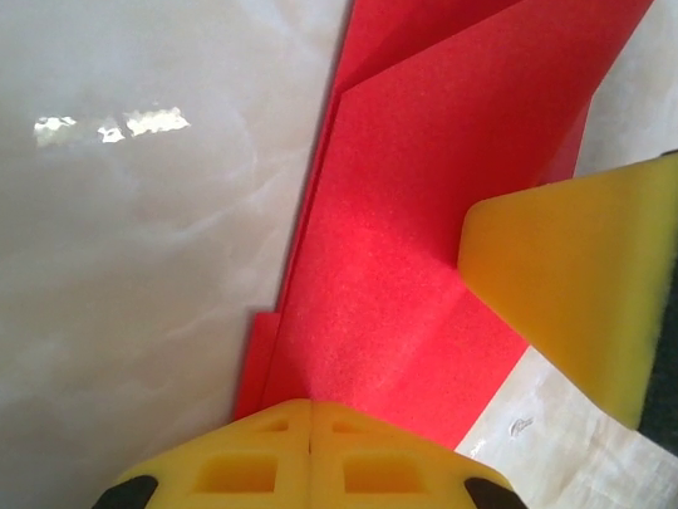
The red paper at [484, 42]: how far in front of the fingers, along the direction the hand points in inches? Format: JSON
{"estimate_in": 1.6}
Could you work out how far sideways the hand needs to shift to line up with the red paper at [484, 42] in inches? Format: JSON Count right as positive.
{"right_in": 1.4}
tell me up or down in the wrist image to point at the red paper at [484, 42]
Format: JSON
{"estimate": "up"}
